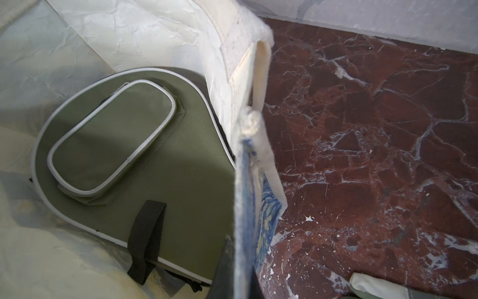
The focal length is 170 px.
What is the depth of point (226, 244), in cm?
8.8
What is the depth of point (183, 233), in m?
0.161
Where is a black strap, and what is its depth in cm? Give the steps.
Position in the image: (145, 235)
Edges: (128, 239), (159, 244)
Apparent size = sqrt((159 - 128)^2 + (244 - 239)^2) = 31 px
Physical size: about 2.8 cm
Depth = focal length * physical size / apparent size = 170 * 2.8 / 31 = 15.4 cm
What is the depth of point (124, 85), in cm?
21.3
